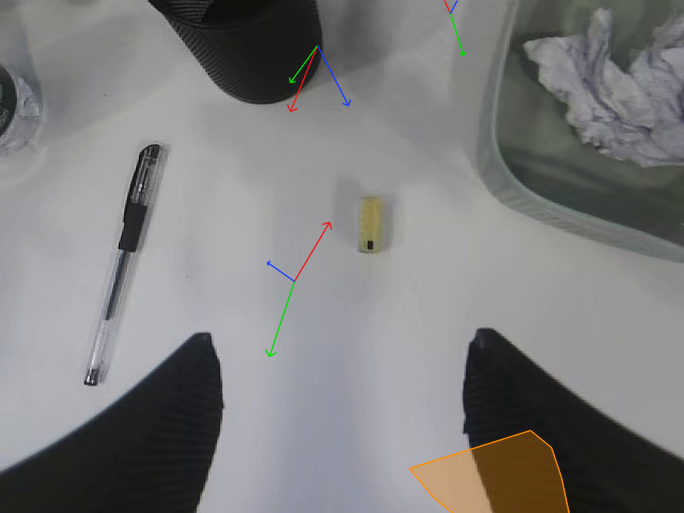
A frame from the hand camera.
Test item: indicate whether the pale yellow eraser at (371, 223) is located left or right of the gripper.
right
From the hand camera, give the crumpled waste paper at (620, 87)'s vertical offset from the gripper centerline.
up: 2.8 centimeters
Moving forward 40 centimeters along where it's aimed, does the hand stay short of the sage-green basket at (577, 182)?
no
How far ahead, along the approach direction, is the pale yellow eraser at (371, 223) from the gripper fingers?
approximately 17.9 centimeters
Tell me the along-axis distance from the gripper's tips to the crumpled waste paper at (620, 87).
approximately 19.4 centimeters
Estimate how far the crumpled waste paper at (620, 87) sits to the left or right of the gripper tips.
right: 15.8 centimeters
